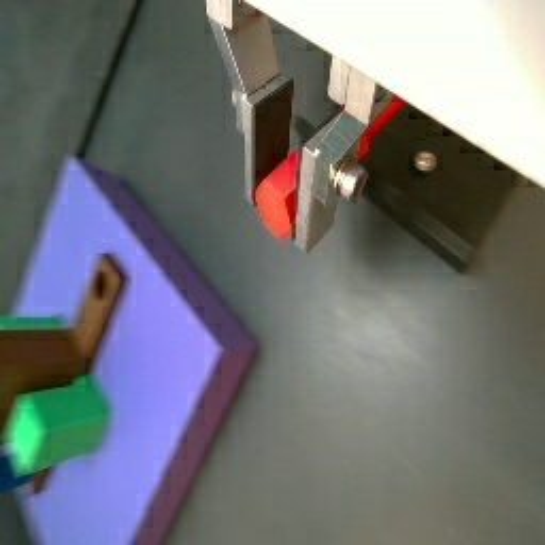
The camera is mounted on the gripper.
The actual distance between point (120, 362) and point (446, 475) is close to 9.6 inches.
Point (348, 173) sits 4.5 inches from the camera.
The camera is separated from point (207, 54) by 12.7 inches.
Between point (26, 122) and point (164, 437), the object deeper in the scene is point (26, 122).
